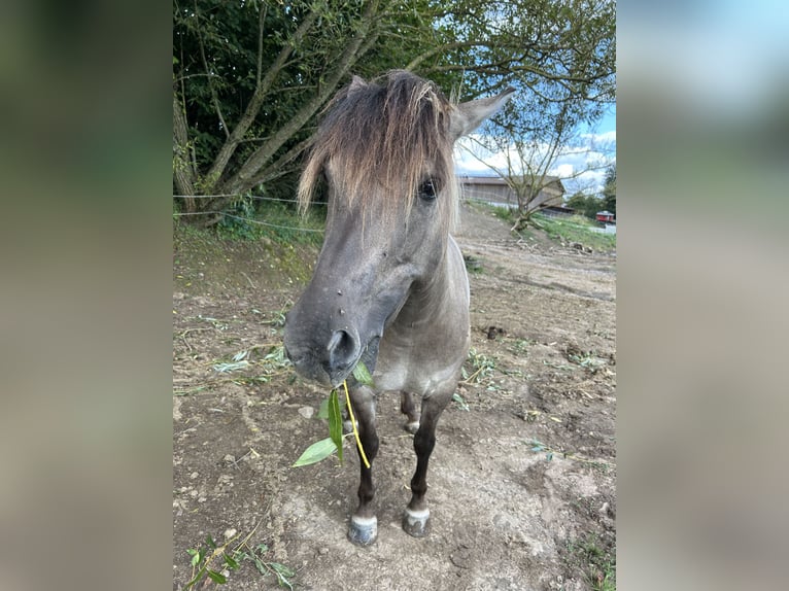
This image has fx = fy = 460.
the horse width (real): 0.41 meters
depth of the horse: 1.26 meters
